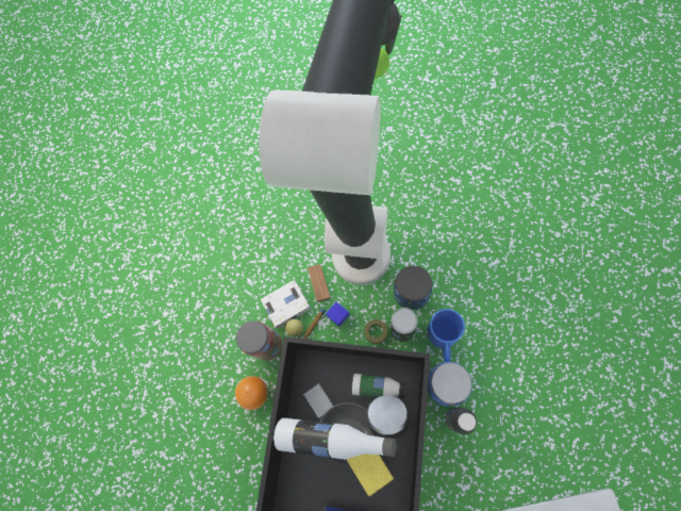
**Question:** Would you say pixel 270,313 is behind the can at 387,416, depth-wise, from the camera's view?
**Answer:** yes

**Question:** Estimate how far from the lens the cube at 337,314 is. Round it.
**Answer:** 1.08m

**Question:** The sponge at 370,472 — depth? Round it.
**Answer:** 0.90m

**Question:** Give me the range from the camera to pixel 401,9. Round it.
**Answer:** 1.37m

